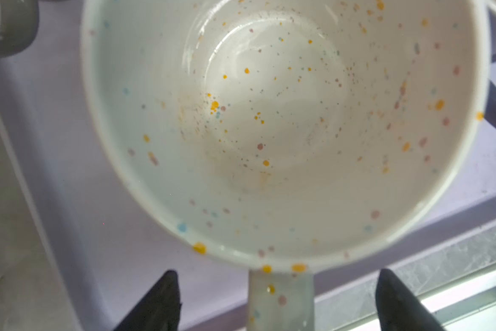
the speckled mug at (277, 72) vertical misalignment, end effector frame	47 millimeters up
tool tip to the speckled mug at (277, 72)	86 millimeters
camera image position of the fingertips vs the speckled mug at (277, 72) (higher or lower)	lower
